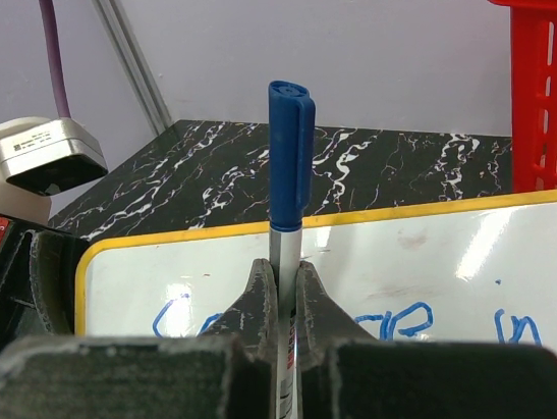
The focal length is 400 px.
Determine whether point (236, 296) is positioned farther from the camera than the marker at (290, 156). Return JSON.

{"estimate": true}

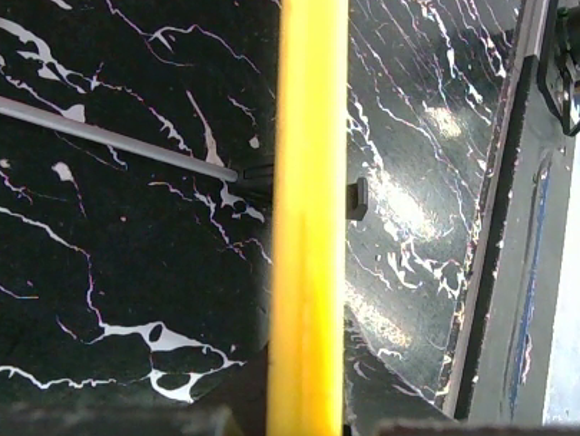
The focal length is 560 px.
Determine whether point (446, 68) is positioned farther from the camera than point (58, 288). Return JSON.

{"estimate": true}

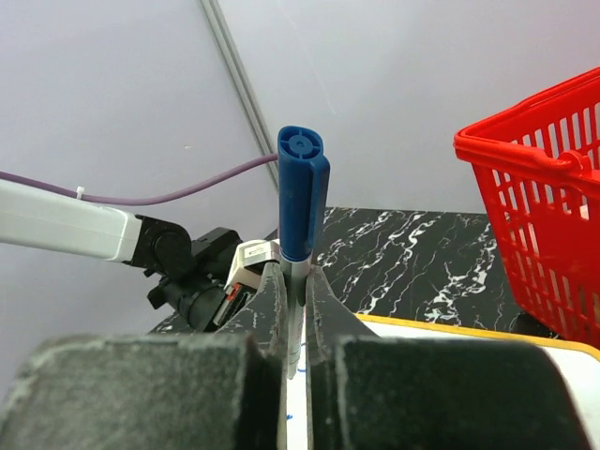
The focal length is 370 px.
Determine whether the blue marker at (302, 187) is positioned farther from the camera than point (217, 240). Return JSON.

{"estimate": false}

